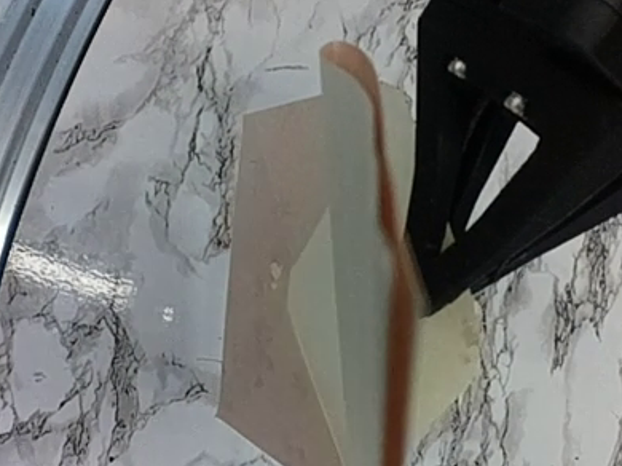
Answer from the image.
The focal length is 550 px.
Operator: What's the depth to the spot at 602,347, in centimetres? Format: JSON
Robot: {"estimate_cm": 40.0}
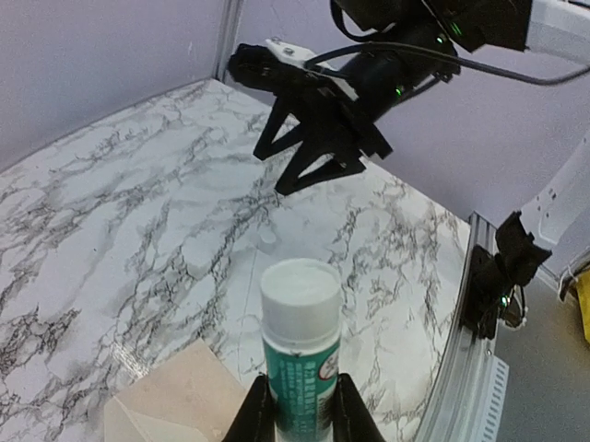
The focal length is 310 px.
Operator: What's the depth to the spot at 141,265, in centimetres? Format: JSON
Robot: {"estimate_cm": 33.6}
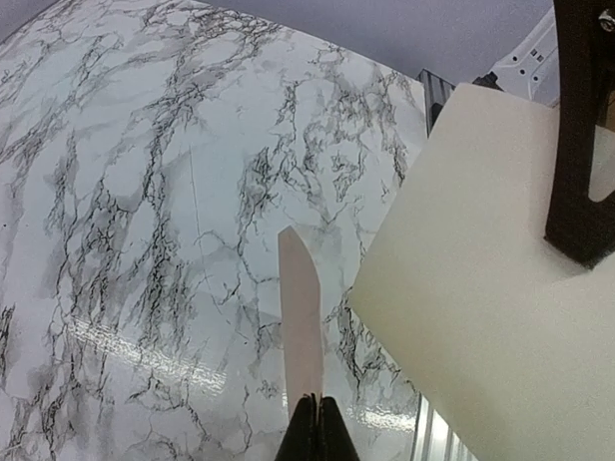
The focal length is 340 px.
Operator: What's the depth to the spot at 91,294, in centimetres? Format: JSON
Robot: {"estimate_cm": 24.2}
